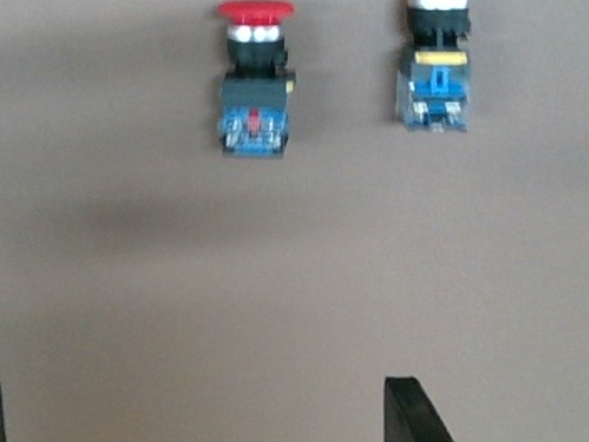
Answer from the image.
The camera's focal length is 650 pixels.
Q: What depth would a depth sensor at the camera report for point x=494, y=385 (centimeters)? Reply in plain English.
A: It's 41.4 cm away.
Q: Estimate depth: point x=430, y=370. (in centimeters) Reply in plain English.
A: Looks like 41.0 cm.
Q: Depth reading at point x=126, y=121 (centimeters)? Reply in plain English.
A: Estimated at 35.3 cm.
